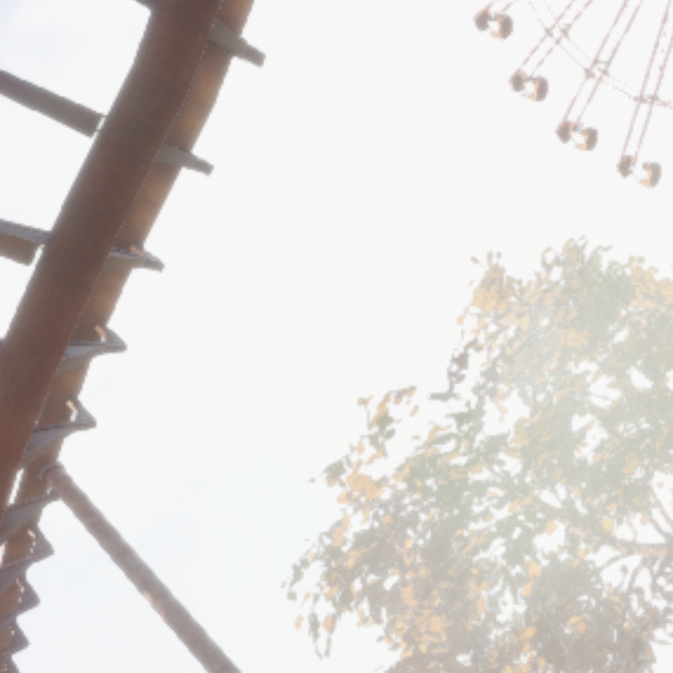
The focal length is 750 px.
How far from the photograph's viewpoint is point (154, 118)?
16.3 ft

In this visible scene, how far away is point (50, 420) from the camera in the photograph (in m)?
7.06

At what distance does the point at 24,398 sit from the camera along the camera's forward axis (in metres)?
5.38

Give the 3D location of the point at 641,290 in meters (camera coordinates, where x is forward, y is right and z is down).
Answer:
(74.78, 32.31, -4.83)

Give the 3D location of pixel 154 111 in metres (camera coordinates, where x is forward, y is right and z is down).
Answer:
(4.96, -1.07, -1.39)

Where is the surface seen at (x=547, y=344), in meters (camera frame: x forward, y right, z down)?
(43.98, 12.94, 0.51)

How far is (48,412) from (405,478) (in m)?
30.8

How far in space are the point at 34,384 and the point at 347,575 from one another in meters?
32.2

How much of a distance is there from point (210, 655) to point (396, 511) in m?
33.5

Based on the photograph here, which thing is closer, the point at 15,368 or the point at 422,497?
the point at 15,368

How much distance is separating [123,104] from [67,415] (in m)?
3.22

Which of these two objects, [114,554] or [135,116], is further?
[114,554]

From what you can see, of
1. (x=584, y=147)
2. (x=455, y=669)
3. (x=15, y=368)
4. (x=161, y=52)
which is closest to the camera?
(x=161, y=52)

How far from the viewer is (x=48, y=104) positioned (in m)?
4.90

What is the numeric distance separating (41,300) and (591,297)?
169ft

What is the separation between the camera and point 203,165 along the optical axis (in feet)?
20.4

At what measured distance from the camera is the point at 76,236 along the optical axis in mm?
5062

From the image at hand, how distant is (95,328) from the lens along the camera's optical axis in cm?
677

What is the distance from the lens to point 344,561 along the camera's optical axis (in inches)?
1471

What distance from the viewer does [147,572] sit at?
617 centimetres

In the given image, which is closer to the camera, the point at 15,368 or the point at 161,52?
the point at 161,52

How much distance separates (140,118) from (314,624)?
36674 millimetres

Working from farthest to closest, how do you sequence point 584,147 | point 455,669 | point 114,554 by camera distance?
point 455,669 > point 584,147 > point 114,554
